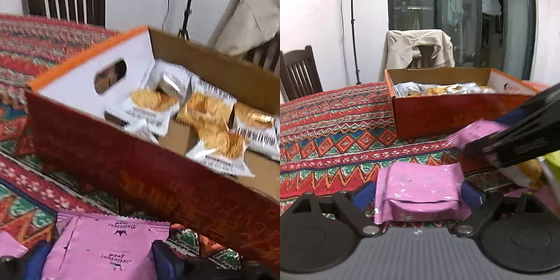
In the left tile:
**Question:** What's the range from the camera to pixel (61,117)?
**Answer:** About 17.7 centimeters

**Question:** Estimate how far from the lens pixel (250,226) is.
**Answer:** About 15.4 centimeters

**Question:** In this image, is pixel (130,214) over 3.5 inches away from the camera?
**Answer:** Yep

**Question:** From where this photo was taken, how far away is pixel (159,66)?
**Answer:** About 34.0 centimeters

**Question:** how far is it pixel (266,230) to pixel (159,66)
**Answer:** About 24.6 centimeters

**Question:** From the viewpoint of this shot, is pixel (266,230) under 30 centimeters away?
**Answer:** Yep

